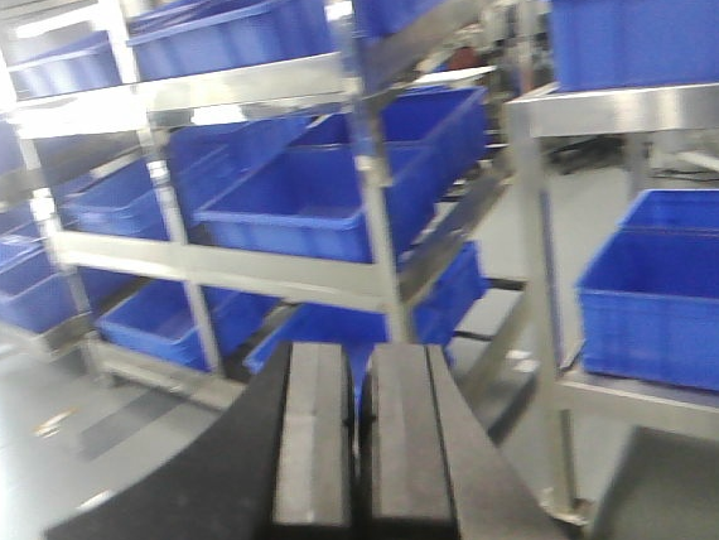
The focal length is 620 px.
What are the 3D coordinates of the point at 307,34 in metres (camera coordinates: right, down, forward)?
(-0.101, -0.454, 1.186)

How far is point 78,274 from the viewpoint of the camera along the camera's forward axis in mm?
2064

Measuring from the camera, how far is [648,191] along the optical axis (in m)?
1.385

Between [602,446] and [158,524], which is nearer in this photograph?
[158,524]

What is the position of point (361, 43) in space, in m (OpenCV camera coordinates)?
(0.003, -0.391, 1.064)

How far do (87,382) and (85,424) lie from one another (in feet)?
0.971

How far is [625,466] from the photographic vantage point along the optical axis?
147.0 cm

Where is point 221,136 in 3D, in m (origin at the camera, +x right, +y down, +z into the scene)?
(-0.439, -0.424, 1.956)

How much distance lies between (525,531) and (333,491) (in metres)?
0.022

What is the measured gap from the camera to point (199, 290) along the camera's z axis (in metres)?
1.642

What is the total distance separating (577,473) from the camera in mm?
1464

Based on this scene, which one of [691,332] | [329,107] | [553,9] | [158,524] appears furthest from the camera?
[329,107]

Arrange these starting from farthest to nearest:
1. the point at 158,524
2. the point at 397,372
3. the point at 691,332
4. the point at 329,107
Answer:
the point at 329,107 → the point at 691,332 → the point at 397,372 → the point at 158,524

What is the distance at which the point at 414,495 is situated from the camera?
0.076 meters

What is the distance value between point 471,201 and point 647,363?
579 millimetres

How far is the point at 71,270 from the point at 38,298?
0.660ft

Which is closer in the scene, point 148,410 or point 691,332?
point 691,332

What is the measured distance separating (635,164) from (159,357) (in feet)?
4.674

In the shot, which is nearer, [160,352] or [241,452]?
[241,452]

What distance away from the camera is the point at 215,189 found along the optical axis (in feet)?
6.228

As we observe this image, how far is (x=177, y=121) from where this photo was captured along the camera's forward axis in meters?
1.399

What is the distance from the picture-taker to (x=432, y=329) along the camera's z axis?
58.67 inches

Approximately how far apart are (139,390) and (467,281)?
1.186 meters
